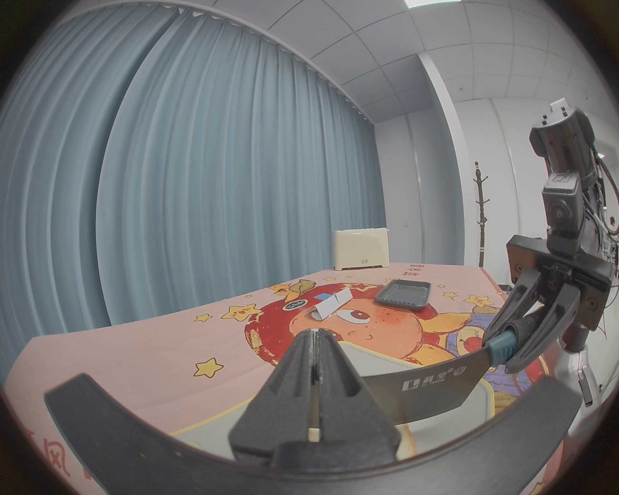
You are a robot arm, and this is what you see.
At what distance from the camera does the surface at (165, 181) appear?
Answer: 65.1cm
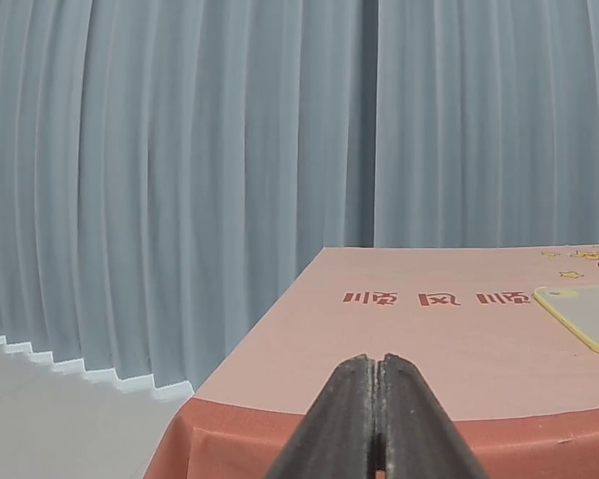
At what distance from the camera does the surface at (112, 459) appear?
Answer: 114.0cm
